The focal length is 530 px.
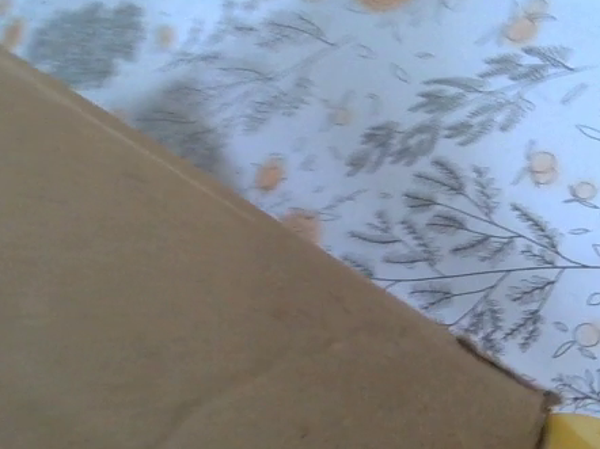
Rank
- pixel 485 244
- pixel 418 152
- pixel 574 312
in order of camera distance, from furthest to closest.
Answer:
pixel 418 152 → pixel 485 244 → pixel 574 312

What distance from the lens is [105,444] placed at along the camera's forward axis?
0.064 meters

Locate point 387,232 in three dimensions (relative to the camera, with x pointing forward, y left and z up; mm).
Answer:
(237, -40, -4)

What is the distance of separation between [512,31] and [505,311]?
119 millimetres

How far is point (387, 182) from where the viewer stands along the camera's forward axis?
0.241 m

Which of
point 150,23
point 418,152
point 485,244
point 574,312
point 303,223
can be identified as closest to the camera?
point 574,312

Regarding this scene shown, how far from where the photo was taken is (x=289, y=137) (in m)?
0.277

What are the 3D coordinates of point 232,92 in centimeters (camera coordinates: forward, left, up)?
(30.4, 3.7, 7.4)

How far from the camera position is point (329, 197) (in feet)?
0.844

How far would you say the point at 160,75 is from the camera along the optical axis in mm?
341

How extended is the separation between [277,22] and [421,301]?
6.83 inches

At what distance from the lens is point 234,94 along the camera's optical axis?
11.95 inches

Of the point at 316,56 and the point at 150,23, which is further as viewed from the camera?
the point at 150,23

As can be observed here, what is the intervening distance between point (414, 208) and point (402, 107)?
48 millimetres

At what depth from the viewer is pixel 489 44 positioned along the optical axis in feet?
0.743

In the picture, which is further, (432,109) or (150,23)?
(150,23)

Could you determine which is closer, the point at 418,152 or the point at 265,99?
the point at 418,152

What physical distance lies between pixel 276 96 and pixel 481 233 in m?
0.134

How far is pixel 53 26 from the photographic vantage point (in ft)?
1.369

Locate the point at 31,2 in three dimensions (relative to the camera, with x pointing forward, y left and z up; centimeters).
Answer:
(44.1, 21.1, 17.6)

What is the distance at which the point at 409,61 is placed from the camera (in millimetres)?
247

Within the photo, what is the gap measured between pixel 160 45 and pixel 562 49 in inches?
9.49

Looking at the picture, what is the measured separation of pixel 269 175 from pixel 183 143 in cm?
6.8
